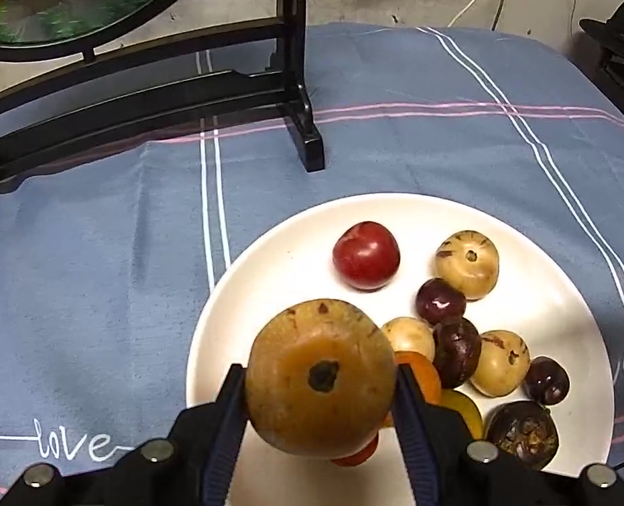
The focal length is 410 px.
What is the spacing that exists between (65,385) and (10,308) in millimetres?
93

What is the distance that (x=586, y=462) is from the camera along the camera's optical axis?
0.583 feet

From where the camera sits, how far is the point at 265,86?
13.83 inches

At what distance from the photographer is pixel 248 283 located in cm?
24.7

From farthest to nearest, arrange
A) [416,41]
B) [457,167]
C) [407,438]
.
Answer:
[416,41] > [457,167] > [407,438]

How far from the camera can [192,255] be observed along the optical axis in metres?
0.291

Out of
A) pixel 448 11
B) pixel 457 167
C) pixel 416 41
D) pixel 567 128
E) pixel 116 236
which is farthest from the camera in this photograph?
pixel 448 11

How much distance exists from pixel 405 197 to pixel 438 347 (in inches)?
4.50

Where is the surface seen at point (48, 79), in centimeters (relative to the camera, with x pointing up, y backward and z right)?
(14.5, -26.8, -21.8)

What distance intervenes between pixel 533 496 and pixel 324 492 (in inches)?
6.40

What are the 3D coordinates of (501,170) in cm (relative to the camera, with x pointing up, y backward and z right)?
(7.5, -33.8, 16.9)

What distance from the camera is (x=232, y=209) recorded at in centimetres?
32.1

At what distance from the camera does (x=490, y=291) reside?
0.266 metres

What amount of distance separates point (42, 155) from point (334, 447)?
0.372 metres

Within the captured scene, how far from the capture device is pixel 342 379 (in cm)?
10.4

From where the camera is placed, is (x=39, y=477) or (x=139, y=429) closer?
(x=39, y=477)

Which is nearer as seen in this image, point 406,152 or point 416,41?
point 406,152

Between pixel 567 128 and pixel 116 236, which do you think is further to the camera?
pixel 567 128

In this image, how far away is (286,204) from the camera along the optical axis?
32.8cm

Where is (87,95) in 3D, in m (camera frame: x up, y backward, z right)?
(0.190, -0.413, -0.267)

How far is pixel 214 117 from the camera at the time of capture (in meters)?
0.393

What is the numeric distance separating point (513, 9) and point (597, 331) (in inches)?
42.57

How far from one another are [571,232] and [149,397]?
1.126 feet
